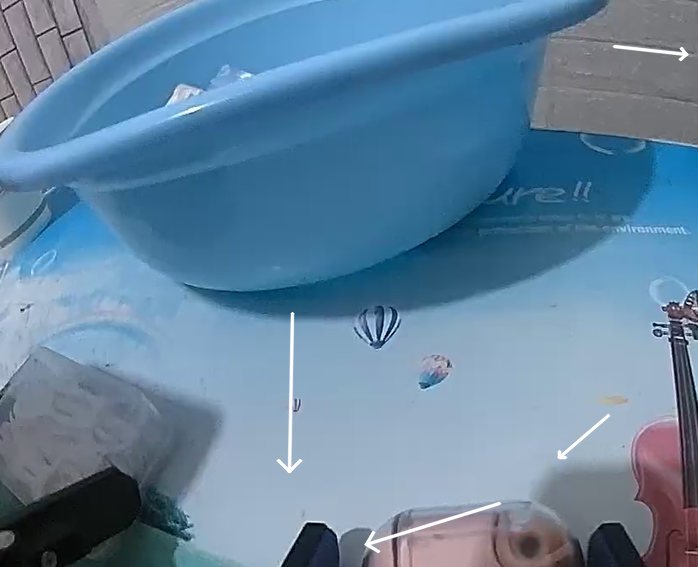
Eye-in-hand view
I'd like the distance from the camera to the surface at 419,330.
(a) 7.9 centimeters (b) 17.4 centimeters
b
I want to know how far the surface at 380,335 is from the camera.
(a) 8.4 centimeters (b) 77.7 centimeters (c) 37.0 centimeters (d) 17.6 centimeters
d
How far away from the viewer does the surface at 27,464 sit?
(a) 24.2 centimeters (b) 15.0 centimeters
b
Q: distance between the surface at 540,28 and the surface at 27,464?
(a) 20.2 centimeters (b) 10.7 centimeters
a
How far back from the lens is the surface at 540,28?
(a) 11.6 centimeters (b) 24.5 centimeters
a
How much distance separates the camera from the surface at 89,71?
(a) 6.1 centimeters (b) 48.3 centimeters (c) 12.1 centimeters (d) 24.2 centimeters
d
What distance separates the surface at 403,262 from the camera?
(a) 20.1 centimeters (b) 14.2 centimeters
a
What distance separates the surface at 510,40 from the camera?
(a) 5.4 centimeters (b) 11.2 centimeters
b
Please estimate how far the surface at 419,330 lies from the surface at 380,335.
1.3 centimeters.
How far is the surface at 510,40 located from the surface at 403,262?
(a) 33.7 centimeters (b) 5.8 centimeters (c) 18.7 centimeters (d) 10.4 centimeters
d
